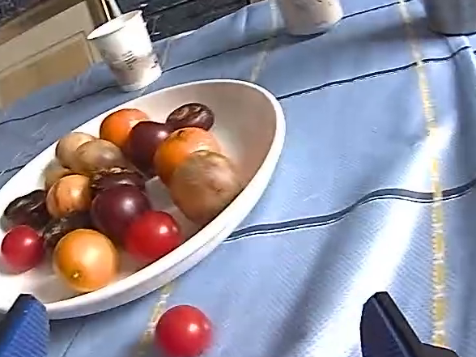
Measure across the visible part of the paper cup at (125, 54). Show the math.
Real span ≈ 5.9 cm
Edges: (108, 65), (150, 40)
Span in pixels = sqrt((150 - 108)^2 + (65 - 40)^2) = 49 px
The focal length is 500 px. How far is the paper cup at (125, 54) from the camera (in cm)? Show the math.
Depth = focal length * real span / span in pixels = 500 * 5.9 / 49 = 60.2 cm
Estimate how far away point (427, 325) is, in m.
0.19
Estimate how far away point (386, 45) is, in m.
0.42
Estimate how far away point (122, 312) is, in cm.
28.2
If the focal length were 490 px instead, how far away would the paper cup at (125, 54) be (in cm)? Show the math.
Depth = focal length * real span / span in pixels = 490 * 5.9 / 49 = 59.0 cm
